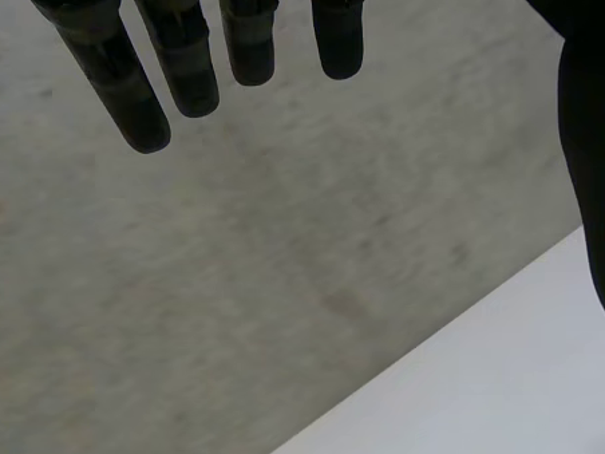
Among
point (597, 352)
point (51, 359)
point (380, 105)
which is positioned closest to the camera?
point (597, 352)

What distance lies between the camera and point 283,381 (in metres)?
0.646

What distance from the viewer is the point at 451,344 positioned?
24.27 inches

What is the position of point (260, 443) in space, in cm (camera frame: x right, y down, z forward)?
(-5.2, 26.5, 63.1)

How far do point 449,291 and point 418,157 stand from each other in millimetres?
189

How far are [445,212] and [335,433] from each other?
0.331m

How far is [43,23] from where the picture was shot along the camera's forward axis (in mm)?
629

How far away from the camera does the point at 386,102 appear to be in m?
0.713

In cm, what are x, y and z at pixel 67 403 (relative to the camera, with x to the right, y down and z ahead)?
(-25.9, 19.6, 59.2)

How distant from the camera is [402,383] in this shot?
0.594 m

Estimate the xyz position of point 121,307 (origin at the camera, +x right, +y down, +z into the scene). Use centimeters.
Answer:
(-20.6, 9.3, 61.5)

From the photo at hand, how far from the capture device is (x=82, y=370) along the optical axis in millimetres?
599

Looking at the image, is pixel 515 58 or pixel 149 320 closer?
pixel 149 320

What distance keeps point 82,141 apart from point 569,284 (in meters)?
0.579

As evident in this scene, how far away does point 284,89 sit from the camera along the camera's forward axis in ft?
2.245

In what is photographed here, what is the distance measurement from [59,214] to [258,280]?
233 millimetres

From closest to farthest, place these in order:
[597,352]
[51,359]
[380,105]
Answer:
[597,352] < [51,359] < [380,105]

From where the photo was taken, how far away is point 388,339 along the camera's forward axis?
0.680 m

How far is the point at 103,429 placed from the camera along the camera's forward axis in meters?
0.597

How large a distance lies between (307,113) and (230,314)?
0.271 meters

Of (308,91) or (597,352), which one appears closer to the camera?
(597,352)

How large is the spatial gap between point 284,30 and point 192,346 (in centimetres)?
41.1

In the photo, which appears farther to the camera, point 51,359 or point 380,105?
point 380,105
